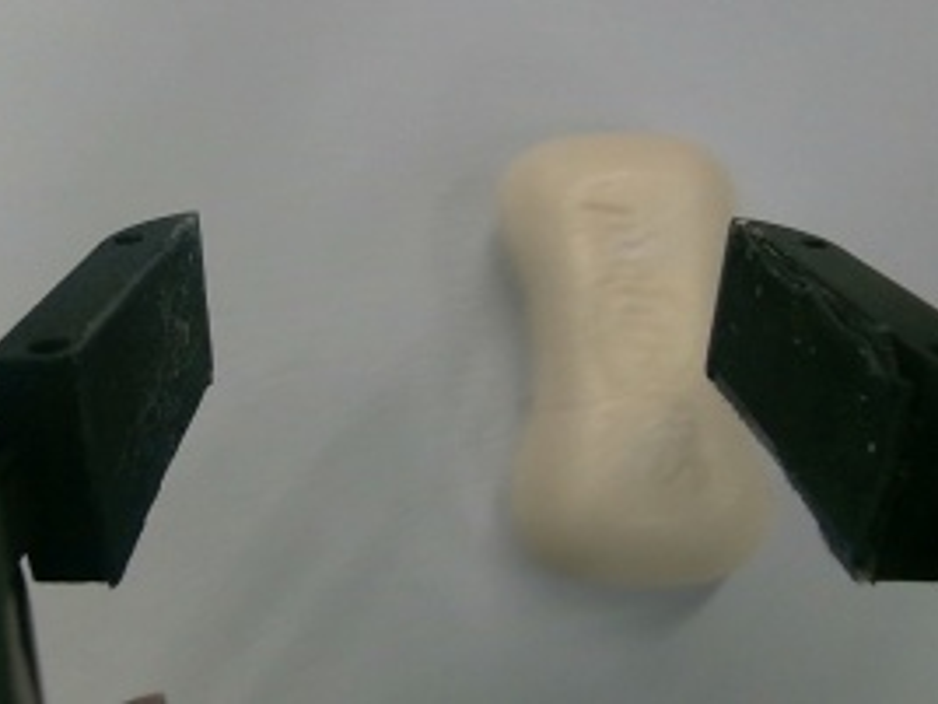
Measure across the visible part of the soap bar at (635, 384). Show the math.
Physical span ~ 9.4 cm
Endpoints: (629, 133), (641, 588)
Apparent span = sqrt((641 - 629)**2 + (588 - 133)**2) = 455 px
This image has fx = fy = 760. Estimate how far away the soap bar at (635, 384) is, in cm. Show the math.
Depth = focal length * physical span / apparent span = 760 * 9.4 / 455 = 15.7 cm
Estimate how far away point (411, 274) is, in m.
0.185
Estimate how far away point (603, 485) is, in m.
0.143
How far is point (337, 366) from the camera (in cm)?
18.0
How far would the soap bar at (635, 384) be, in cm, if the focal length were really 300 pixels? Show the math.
Depth = focal length * physical span / apparent span = 300 * 9.4 / 455 = 6.2 cm
